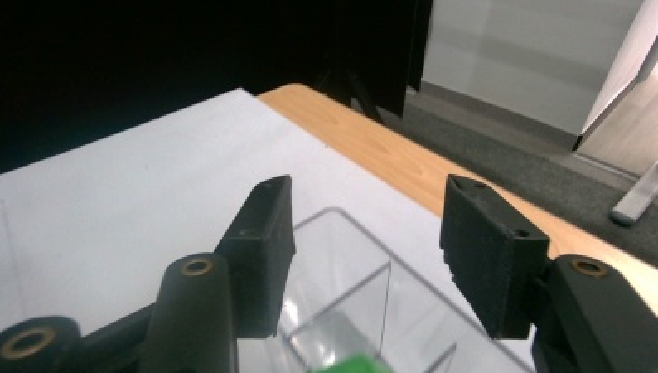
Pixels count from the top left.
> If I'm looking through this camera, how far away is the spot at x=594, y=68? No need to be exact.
~133 centimetres
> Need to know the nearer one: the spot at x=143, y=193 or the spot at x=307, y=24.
The spot at x=143, y=193
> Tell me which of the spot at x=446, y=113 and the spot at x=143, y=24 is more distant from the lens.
The spot at x=446, y=113
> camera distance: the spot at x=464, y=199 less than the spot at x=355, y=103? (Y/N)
Y
